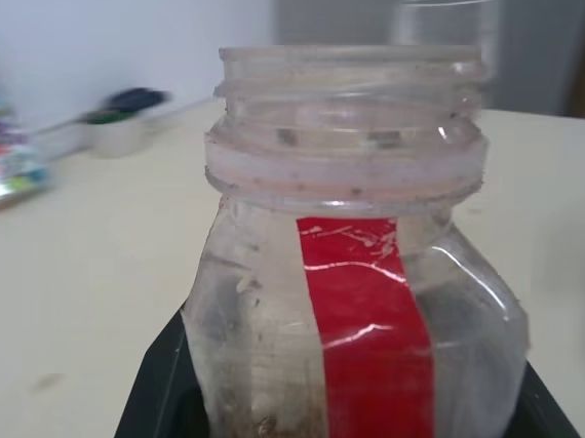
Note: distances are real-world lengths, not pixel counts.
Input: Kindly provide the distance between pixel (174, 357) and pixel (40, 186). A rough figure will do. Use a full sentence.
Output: A string stretched from pixel (174, 357) to pixel (40, 186) would measure 46 cm.
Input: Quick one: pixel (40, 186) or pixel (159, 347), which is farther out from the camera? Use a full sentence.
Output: Comparing pixel (40, 186) and pixel (159, 347), the more distant object is pixel (40, 186).
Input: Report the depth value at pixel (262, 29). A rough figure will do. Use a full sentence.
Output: Pixel (262, 29) is at a depth of 85 cm.
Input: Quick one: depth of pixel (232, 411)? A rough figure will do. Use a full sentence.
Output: From the viewpoint of this photo, pixel (232, 411) is 6 cm away.
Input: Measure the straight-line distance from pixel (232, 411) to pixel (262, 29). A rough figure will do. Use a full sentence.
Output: Pixel (232, 411) and pixel (262, 29) sit about 89 cm from each other.
